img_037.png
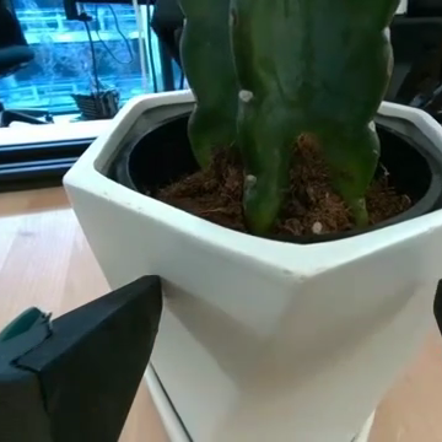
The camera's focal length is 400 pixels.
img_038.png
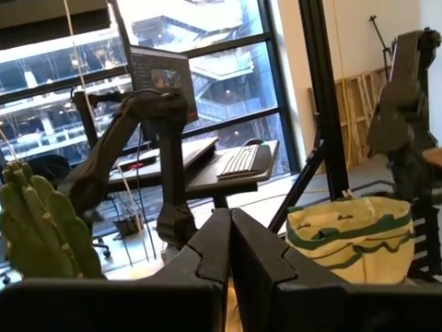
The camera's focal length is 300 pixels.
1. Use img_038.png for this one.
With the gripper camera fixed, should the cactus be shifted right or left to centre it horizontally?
right
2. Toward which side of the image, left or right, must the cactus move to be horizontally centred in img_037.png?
left
